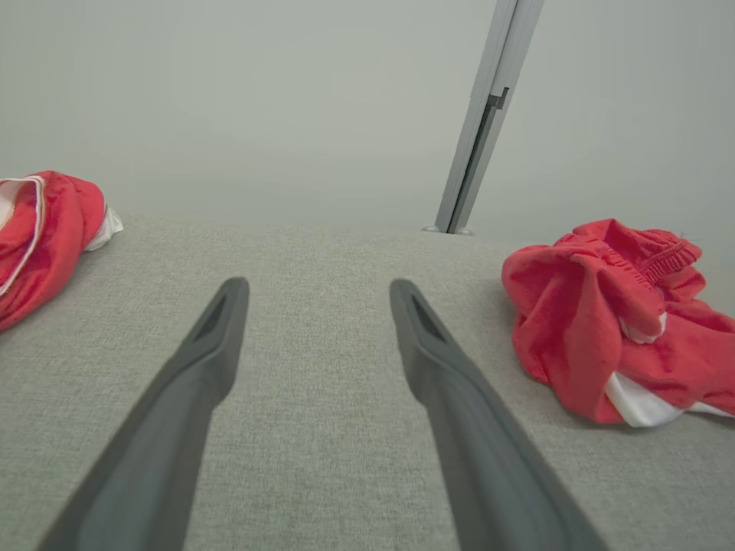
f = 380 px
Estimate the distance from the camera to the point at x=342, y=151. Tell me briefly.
65.9 cm or so.
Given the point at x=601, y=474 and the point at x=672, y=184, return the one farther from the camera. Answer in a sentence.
The point at x=672, y=184 is further away.
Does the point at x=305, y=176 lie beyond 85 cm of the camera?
nope
